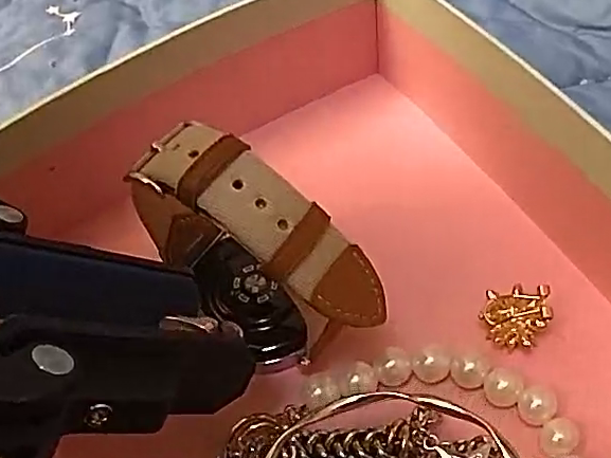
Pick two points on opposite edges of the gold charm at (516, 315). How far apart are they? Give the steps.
True size ≈ 1.9 cm
Opposite edges: (480, 318), (552, 314)
Apparent size = √((552 − 480)² + (318 − 314)²) = 72 px
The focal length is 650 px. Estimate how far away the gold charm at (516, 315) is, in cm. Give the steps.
Distance from the camera = focal length × true size / apparent size = 650 × 1.9 / 72 = 17.2 cm
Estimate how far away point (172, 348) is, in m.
0.114
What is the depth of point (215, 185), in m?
0.123
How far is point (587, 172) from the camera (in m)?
0.149
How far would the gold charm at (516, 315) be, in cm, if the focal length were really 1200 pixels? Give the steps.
Distance from the camera = focal length × true size / apparent size = 1200 × 1.9 / 72 = 31.7 cm
